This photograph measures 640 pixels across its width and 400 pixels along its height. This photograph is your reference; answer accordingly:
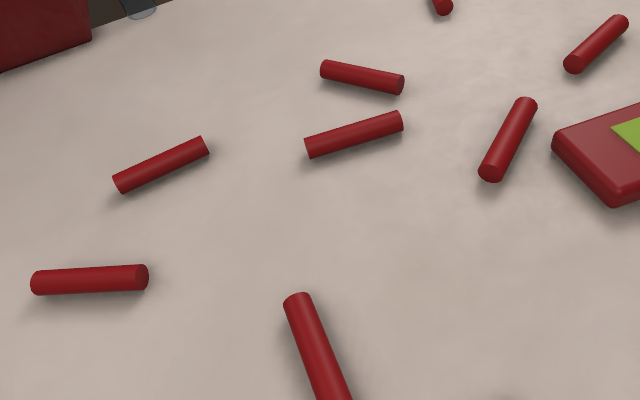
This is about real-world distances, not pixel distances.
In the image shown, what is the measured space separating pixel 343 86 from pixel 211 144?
23.6 centimetres

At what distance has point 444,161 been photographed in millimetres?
626

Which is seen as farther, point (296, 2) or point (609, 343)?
point (296, 2)

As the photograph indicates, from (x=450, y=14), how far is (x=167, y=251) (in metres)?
0.652

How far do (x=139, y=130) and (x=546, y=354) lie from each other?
680 mm

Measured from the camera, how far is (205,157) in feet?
2.348

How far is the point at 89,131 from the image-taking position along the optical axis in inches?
32.06

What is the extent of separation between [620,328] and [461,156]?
27.3 cm

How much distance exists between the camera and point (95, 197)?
0.699m

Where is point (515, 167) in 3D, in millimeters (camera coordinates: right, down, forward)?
(251, -42, 598)

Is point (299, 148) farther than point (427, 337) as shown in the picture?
Yes

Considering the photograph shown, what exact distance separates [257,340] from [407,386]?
0.164 m

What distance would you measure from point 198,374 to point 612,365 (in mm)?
402

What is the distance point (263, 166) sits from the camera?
0.680 metres

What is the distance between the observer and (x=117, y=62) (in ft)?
3.145

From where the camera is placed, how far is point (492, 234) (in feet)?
1.769

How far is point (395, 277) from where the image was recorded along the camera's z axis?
0.524 metres

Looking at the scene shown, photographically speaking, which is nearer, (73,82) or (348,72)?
(348,72)

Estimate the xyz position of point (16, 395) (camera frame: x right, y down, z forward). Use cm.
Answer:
(-33.2, 21.4, 51.0)

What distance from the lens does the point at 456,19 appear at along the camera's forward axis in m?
0.846

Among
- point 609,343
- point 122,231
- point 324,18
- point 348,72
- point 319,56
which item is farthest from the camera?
point 324,18

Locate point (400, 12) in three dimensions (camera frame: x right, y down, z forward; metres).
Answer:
(0.155, -0.360, 0.896)

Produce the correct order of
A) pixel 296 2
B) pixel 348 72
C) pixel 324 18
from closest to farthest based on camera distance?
pixel 348 72 → pixel 324 18 → pixel 296 2
